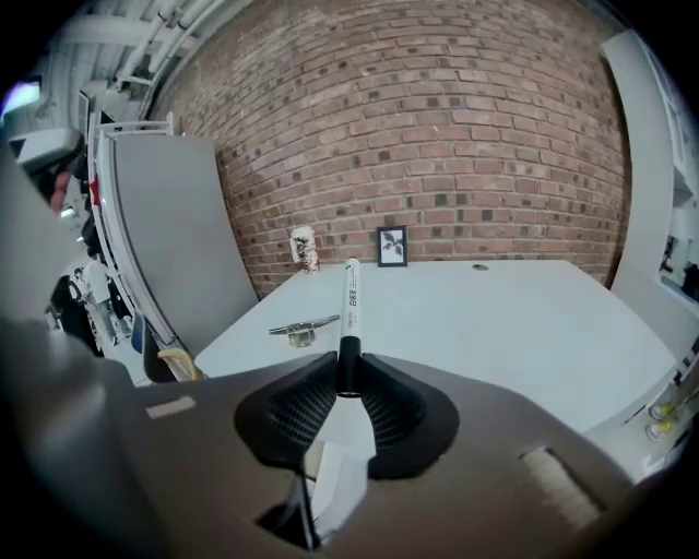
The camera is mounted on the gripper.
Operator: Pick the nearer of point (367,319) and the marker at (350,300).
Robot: the marker at (350,300)
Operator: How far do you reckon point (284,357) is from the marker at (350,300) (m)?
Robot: 0.244 metres
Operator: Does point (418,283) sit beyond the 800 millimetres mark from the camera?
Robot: no
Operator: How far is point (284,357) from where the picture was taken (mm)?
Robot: 293 millimetres
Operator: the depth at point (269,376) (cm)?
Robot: 6.9 centimetres
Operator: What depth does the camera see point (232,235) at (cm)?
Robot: 73.6 centimetres
